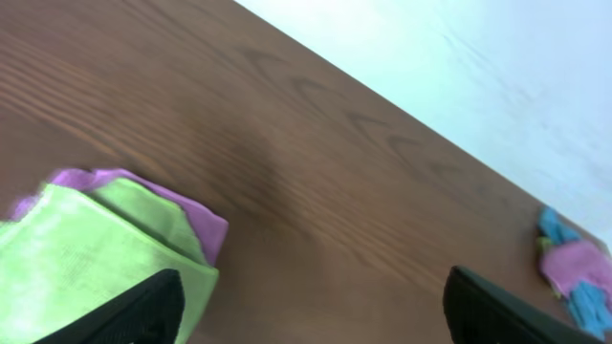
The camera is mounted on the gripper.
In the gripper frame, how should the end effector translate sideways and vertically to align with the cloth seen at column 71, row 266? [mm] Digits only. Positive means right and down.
-166, 82

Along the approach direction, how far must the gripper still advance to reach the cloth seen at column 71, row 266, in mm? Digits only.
94

